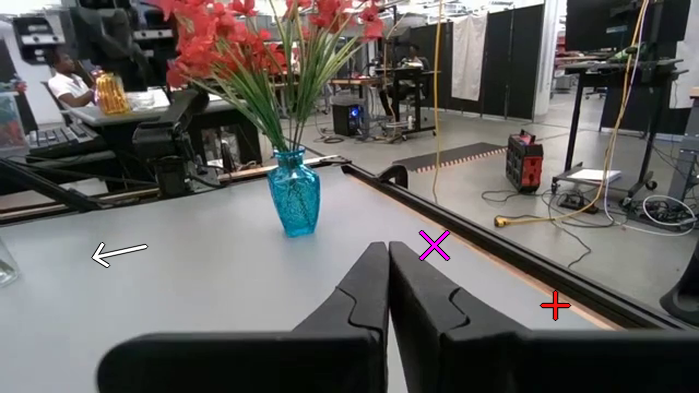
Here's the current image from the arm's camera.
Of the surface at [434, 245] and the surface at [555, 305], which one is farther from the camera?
The surface at [434, 245]
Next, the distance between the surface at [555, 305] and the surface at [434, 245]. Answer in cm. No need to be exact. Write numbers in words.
Seventeen centimetres
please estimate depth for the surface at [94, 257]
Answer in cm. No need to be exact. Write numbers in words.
Fifty-one centimetres
